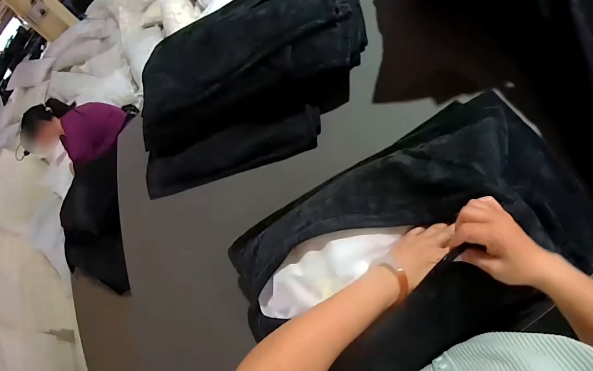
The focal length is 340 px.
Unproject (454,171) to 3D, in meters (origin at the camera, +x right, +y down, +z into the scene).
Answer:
(0.214, -0.018, 0.432)

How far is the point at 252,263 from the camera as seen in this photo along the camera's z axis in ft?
1.793

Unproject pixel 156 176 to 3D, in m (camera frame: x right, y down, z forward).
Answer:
(-0.415, -0.021, 0.944)

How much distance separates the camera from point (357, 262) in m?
0.447

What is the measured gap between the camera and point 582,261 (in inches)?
14.23

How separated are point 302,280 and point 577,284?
0.349 meters

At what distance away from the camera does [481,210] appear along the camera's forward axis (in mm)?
331

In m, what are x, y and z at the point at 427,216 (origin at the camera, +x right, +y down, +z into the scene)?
(0.173, 0.043, 0.432)

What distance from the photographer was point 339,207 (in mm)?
476

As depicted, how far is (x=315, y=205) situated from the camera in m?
0.508

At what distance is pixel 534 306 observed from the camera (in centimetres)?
39.6

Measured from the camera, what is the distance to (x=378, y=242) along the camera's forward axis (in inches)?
17.68

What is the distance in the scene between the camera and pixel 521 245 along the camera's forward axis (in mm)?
302

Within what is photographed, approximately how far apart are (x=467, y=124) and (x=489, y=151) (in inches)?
2.72
